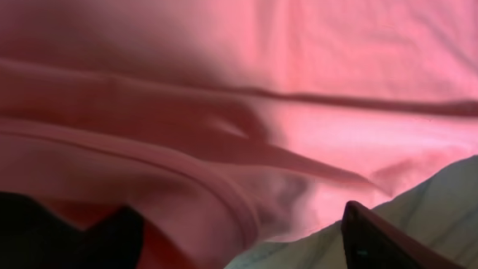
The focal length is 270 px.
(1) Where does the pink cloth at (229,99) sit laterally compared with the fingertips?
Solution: Left: 0.3 centimetres
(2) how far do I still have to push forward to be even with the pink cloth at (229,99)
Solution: Roughly 4.4 centimetres
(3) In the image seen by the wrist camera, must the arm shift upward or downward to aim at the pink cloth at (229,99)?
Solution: Up
